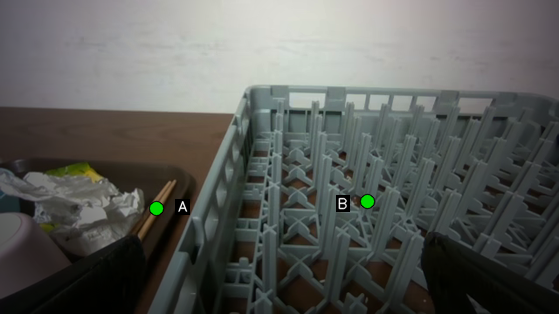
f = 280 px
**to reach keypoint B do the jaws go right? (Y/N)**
Y

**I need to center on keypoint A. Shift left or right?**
left

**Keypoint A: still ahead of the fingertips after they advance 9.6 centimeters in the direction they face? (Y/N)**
Y

